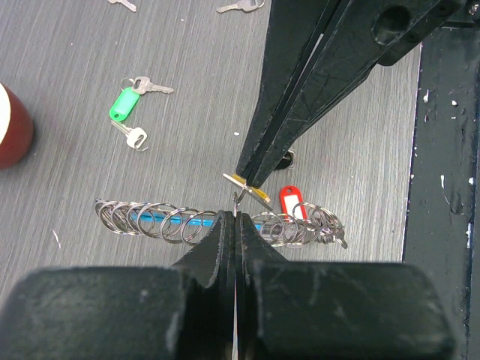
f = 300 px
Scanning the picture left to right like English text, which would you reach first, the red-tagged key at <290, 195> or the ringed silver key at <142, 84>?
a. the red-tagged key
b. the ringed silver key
b
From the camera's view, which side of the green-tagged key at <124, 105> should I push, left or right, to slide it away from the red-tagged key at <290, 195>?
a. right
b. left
a
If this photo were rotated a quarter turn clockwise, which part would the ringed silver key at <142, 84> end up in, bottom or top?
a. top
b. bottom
a
